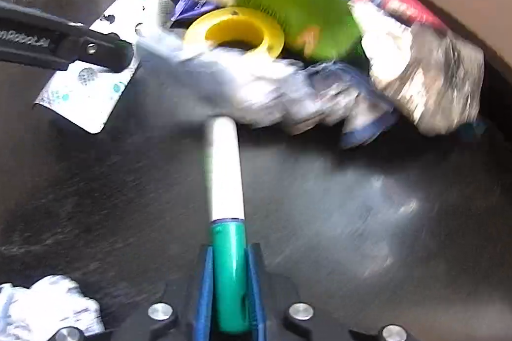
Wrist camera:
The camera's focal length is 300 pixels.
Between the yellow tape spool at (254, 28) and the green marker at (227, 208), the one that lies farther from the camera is the yellow tape spool.
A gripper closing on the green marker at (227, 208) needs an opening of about 0.5 in.
